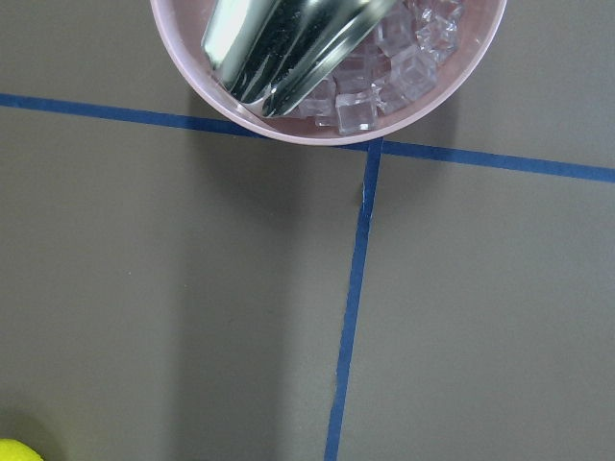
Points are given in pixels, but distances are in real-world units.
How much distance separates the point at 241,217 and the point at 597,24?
0.992ft

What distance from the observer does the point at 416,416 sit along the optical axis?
34.7cm

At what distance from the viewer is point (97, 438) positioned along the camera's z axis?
14.42 inches

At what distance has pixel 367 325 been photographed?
1.138 feet

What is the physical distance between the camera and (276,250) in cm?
35.0

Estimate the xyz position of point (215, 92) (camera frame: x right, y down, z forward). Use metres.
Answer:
(-0.056, -0.082, 0.266)

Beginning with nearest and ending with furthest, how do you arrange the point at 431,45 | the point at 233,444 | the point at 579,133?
the point at 431,45, the point at 579,133, the point at 233,444

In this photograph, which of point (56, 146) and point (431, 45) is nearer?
point (431, 45)

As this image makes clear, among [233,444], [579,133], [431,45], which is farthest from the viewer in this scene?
[233,444]

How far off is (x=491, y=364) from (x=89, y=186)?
34.6cm

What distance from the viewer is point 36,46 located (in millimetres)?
357

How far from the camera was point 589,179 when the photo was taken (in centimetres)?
33.1

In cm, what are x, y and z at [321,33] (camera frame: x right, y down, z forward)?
(0.8, -11.7, 26.4)

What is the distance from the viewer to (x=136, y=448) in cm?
36.4

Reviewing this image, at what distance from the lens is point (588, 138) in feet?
1.08

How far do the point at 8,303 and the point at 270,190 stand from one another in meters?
0.24

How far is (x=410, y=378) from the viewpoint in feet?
1.14

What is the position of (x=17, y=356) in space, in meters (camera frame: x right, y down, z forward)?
(-0.242, 0.107, 0.369)

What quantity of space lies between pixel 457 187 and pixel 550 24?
137mm

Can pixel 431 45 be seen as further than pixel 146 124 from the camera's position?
No

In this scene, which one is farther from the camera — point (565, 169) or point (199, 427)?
point (199, 427)

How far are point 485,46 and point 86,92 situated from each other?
0.976 feet

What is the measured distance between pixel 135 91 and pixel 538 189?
1.051 ft
